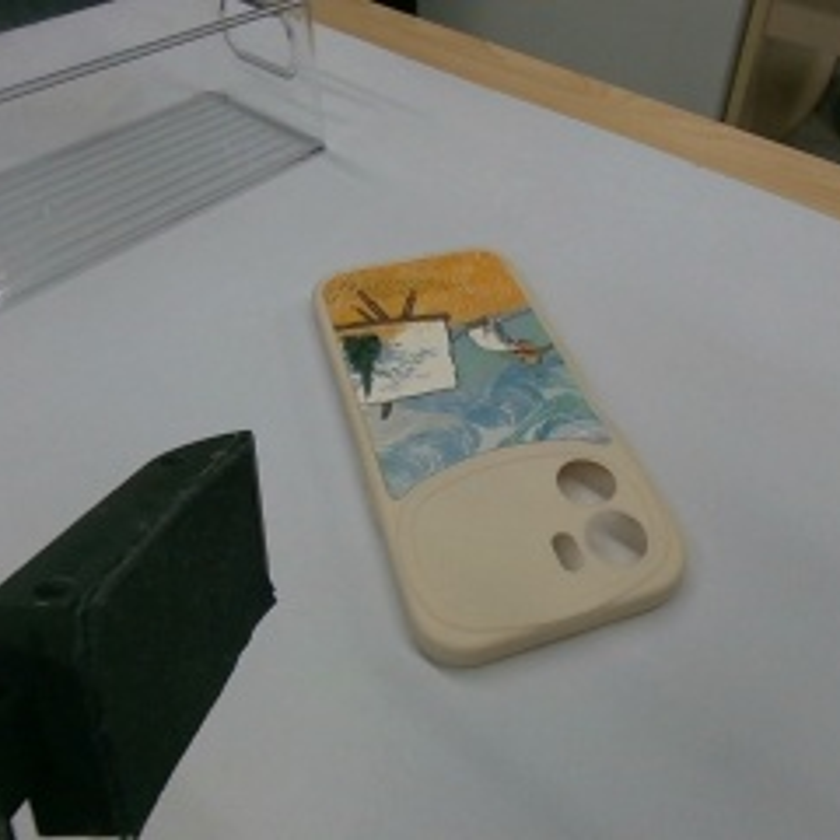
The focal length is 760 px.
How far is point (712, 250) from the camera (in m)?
0.34
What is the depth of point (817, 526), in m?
0.24
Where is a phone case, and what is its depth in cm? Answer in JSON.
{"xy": [526, 523], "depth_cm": 21.9}
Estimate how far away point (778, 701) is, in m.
0.20
